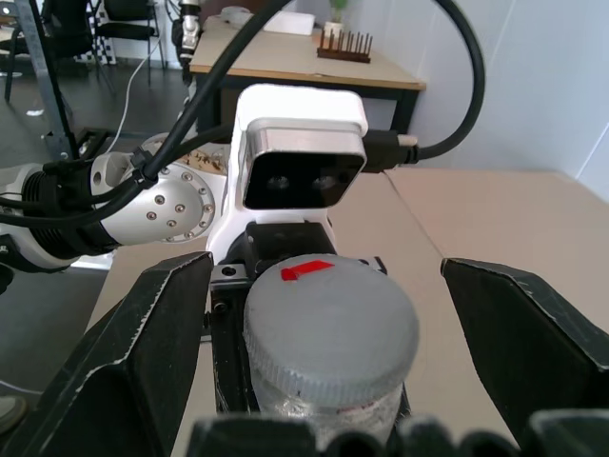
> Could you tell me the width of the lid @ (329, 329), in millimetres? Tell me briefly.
44 mm
